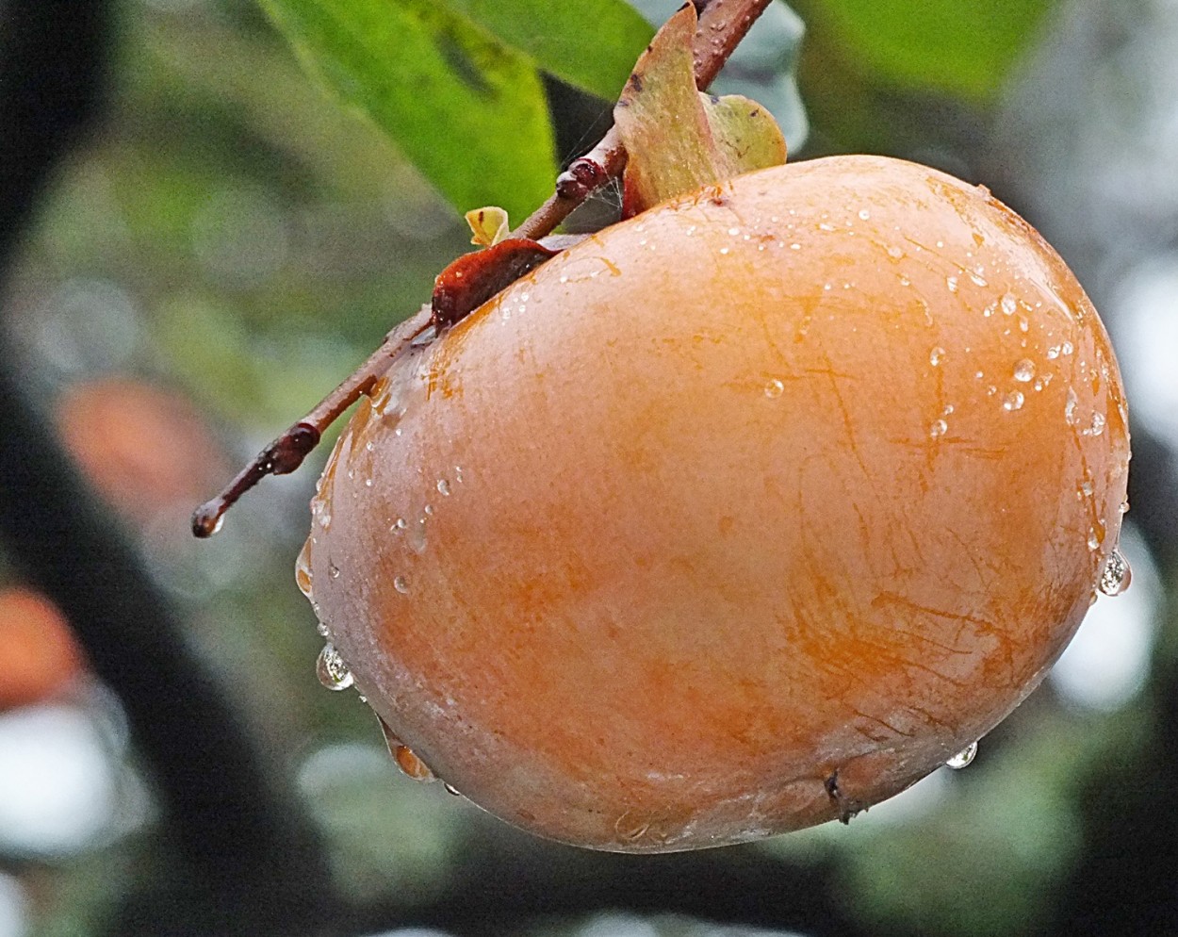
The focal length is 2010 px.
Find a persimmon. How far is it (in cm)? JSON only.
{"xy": [728, 511], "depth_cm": 15.4}
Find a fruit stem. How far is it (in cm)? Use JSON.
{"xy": [310, 425], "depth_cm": 17.4}
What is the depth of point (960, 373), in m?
0.157
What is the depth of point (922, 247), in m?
0.162
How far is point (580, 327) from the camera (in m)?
0.160
